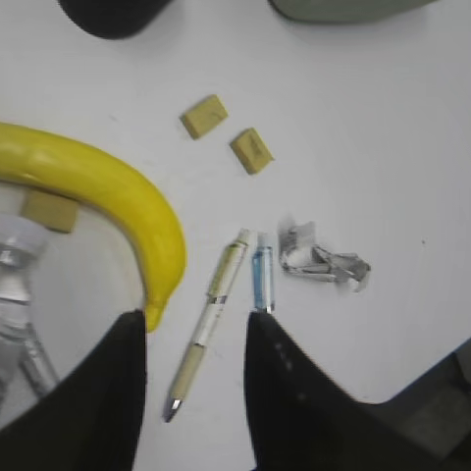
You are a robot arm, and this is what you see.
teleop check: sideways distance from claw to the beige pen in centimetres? right by 1.0 centimeters
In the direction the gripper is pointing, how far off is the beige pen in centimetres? 20.1 centimeters
